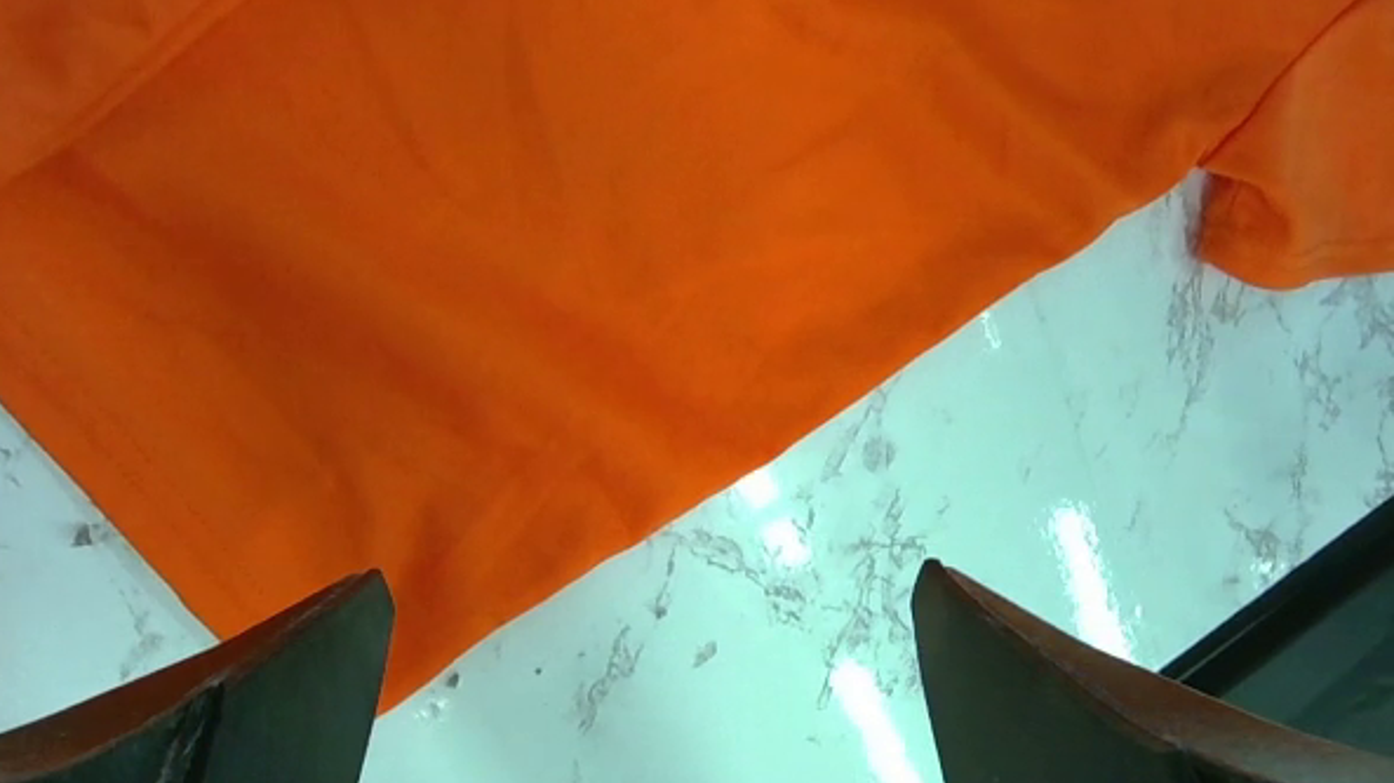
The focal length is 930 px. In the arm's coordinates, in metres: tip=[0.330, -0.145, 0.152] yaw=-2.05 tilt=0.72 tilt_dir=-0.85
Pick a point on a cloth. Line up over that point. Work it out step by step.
Cloth: pixel (424, 245)
Where the gripper would land: (515, 443)
Offset right in the picture ≈ -0.023 m
Offset up in the picture ≈ 0.058 m
Picture right, in the arm's axes = (cos(yaw), sin(yaw)) = (cos(-2.05), sin(-2.05)) = (-0.461, -0.887)
Picture up, in the arm's axes = (-sin(yaw), cos(yaw)) = (0.887, -0.461)
Move = offset right × picture right + offset up × picture up = -0.023 × (-0.461, -0.887) + 0.058 × (0.887, -0.461) = (0.062, -0.006) m
Target = tip + move = (0.330, -0.145) + (0.062, -0.006) = (0.392, -0.151) m
Distance to move = √(0.062² + (-0.006)²) = 0.062 m
Already lined up (within 0.02 m)? 0.062 ≥ 0.02, so no
